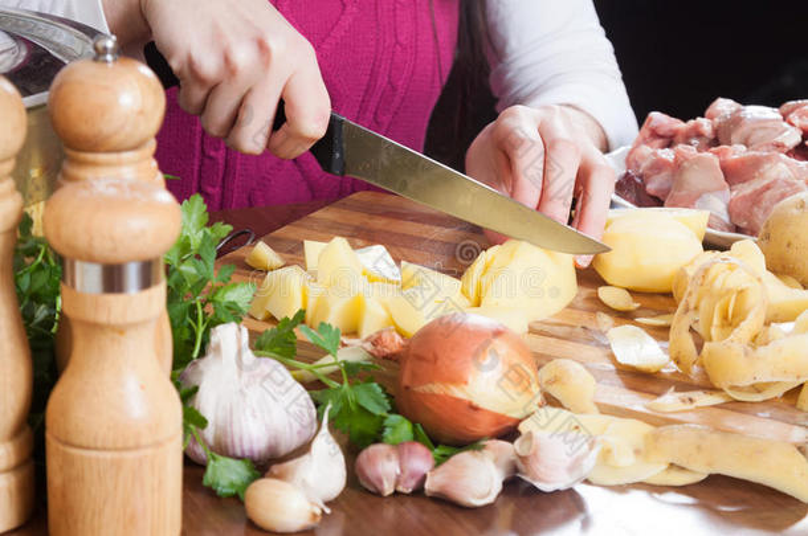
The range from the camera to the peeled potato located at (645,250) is 91.4 cm.
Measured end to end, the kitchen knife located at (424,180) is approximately 31.6 cm.
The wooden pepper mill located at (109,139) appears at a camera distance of 53.6 cm.
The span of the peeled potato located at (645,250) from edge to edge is 5.6 cm.
